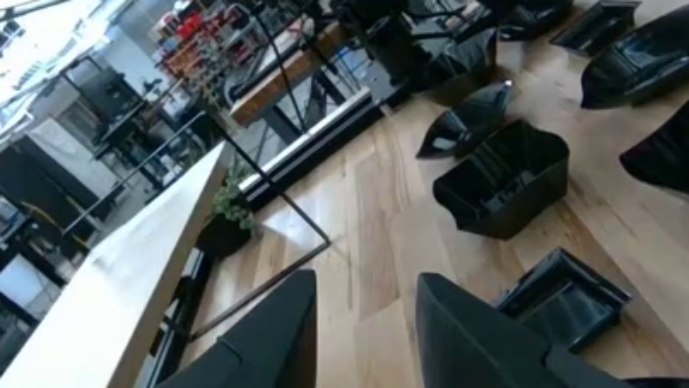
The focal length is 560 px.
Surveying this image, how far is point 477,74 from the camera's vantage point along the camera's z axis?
24.95 inches

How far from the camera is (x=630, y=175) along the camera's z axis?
0.326 meters

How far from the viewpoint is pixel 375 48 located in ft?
2.312

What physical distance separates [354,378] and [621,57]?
317 mm

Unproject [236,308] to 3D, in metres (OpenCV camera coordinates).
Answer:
(-0.118, 0.126, 0.602)

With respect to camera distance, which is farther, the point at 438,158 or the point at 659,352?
the point at 438,158

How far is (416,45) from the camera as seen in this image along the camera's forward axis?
28.45 inches

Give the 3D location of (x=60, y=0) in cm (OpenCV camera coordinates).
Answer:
(-216.8, -147.5, 415.5)

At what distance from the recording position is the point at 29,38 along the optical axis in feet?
13.534

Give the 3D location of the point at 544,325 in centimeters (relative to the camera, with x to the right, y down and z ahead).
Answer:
(11.0, 7.3, 30.7)

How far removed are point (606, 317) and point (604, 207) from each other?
0.298ft

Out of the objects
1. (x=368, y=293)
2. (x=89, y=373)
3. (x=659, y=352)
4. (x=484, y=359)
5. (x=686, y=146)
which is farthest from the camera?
(x=368, y=293)

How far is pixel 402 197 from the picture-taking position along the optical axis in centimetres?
53.6

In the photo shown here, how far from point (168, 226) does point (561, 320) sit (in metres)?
0.285

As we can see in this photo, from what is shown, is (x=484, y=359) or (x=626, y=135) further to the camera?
(x=626, y=135)

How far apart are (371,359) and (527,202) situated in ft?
0.498

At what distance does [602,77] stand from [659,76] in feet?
0.153

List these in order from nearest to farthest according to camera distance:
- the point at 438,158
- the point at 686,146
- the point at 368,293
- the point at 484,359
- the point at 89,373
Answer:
the point at 484,359
the point at 89,373
the point at 686,146
the point at 368,293
the point at 438,158

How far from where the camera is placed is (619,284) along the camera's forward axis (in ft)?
0.986

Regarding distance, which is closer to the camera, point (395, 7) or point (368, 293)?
point (368, 293)

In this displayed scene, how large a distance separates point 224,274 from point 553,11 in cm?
49.9

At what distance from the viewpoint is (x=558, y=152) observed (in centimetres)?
37.9

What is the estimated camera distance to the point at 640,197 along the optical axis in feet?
1.103
